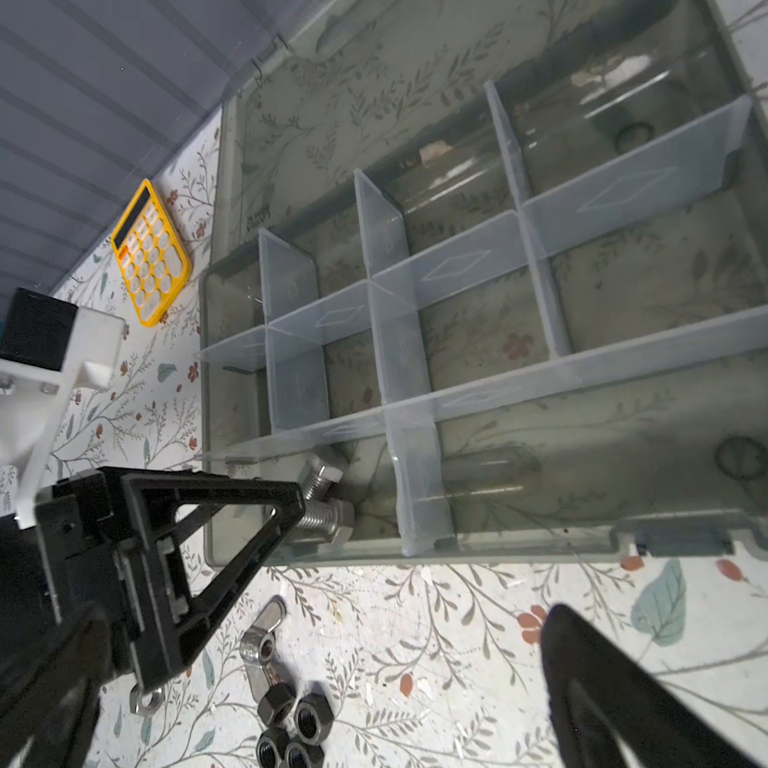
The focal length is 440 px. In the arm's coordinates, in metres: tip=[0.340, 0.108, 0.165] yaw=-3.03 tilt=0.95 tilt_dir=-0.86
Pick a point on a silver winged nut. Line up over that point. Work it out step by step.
Silver winged nut: pixel (265, 639)
Spot straight below the gripper: (480, 571)
Error right in the image ≈ -0.160 m
Error up in the image ≈ -0.056 m
Image right, in the arm's axes = (cos(yaw), sin(yaw)) = (cos(-3.03), sin(-3.03)) = (-0.994, -0.111)
Image up, in the arm's axes = (-sin(yaw), cos(yaw)) = (0.111, -0.994)
Move = error right * image right + error up * image up = -0.160 * (-0.994, -0.111) + (-0.056) * (0.111, -0.994) = (0.153, 0.073) m
New position = tip + move = (0.340, 0.108) + (0.153, 0.073) = (0.493, 0.181) m
Distance to move = sqrt(0.153^2 + 0.073^2) = 0.170 m
Lined up to begin with (within 0.02 m)? 0.170 >= 0.02, so no
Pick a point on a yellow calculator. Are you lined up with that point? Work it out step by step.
Yellow calculator: pixel (151, 252)
Spot straight below the gripper: (480, 571)
Error right in the image ≈ -0.322 m
Error up in the image ≈ 0.259 m
Image right, in the arm's axes = (cos(yaw), sin(yaw)) = (cos(-3.03), sin(-3.03)) = (-0.994, -0.111)
Image up, in the arm's axes = (-sin(yaw), cos(yaw)) = (0.111, -0.994)
Move = error right * image right + error up * image up = -0.322 * (-0.994, -0.111) + 0.259 * (0.111, -0.994) = (0.349, -0.222) m
New position = tip + move = (0.340, 0.108) + (0.349, -0.222) = (0.689, -0.114) m
Distance to move = sqrt(0.349^2 + (-0.222)^2) = 0.414 m
Lined up (within 0.02 m)? 0.414 >= 0.02, so no
